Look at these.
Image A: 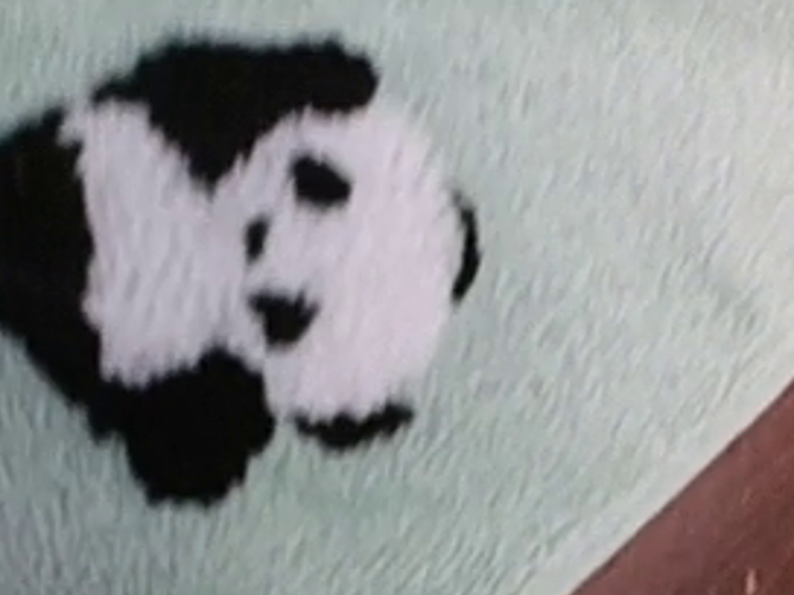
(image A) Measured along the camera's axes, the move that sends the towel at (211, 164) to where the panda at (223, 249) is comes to 0.001 metres right, 0.010 metres down and 0.002 metres forward.
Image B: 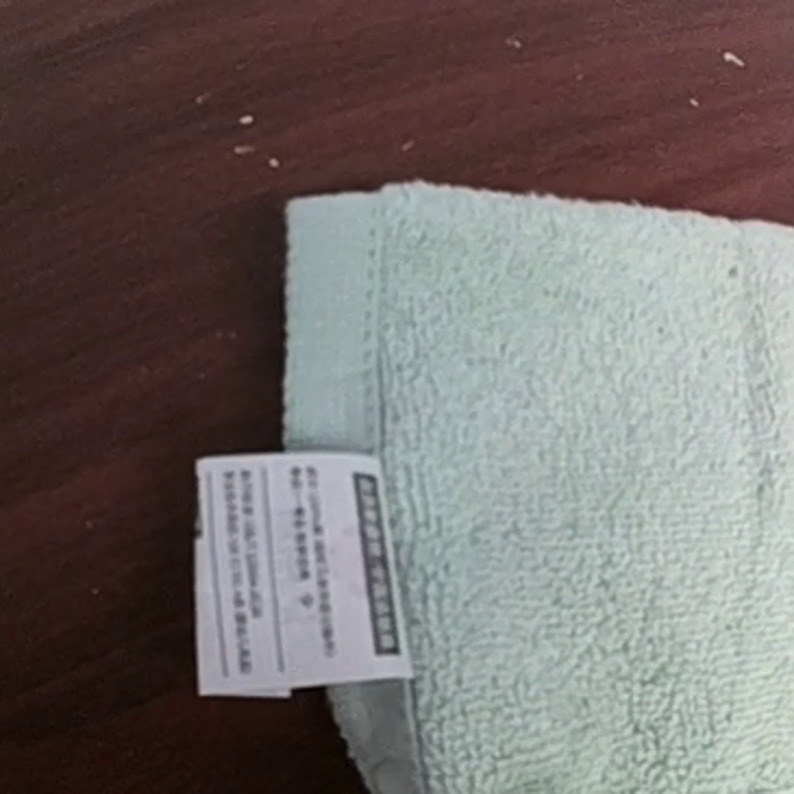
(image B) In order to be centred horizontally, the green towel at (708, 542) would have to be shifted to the left.
